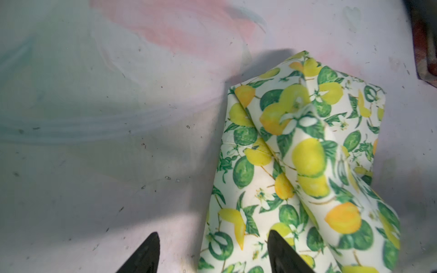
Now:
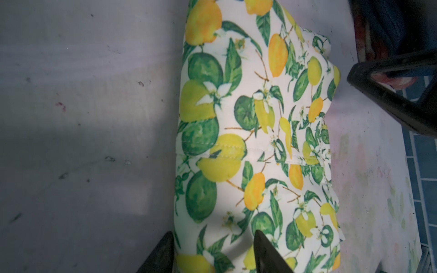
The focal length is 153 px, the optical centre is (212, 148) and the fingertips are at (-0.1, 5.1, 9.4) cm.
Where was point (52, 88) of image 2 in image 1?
[140, 135]
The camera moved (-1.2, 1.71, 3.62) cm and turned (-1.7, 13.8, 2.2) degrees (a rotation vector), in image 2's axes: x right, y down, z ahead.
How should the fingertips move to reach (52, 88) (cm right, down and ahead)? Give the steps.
In image 1: (140, 135)
Lens distortion: small
Corrected for the turn = (140, 135) rotated by (1.7, -13.8, -2.2) degrees = (87, 132)
Shift in y = 132 - 88 = 44 px
Pixels from centre = 132 - 148 = -16 px
Depth = (focal length * move down - pixels from centre * move ahead) / shift = (153 * 1.71 - (-16) * 3.62) / 44 = (261.63 - (-57.92)) / 44 = 319.55 / 44 = 7.3 cm
Right of the camera ~ -7.6 cm
Down from the camera ~ -2.7 cm
From the fingertips = (right, down, depth) - fingertips = (-7.6, -2.7, 7.3) - (-0.1, 5.1, 9.4) = (-7.5, -7.8, -2.1) cm
Between the fingers? no
